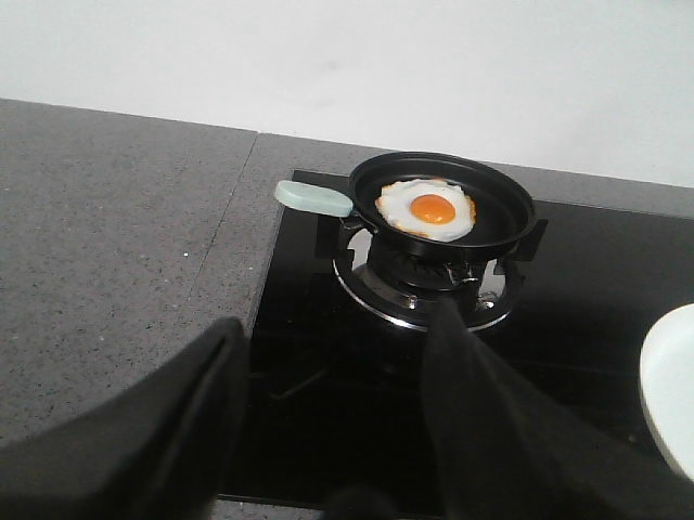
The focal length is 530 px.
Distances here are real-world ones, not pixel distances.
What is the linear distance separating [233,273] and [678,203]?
0.592 meters

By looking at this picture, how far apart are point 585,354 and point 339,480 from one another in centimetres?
24.0

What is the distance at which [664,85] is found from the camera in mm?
673

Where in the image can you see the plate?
(669, 395)

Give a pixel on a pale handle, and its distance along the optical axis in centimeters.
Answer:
[312,197], 38.8 centimeters

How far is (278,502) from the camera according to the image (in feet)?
1.044

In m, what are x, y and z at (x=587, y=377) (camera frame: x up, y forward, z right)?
(-0.113, 0.428, 0.191)

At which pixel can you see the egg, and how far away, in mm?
(426, 208), 466 mm

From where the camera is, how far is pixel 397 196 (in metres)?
0.485

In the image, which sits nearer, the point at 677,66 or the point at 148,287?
the point at 148,287

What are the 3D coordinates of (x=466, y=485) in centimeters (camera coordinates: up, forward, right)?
(-4.5, 9.6, 2.1)

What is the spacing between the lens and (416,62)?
2.192 feet

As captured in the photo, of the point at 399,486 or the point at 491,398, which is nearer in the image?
the point at 491,398

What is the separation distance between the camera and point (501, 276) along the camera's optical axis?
1.668 feet

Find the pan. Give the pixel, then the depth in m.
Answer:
[511,210], 0.486 m

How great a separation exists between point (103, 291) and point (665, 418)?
1.414ft

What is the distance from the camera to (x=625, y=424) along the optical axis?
0.396m

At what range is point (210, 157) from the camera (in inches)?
25.87

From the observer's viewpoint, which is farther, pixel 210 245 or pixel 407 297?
pixel 210 245

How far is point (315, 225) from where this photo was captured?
1.833ft

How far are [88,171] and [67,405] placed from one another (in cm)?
31.8
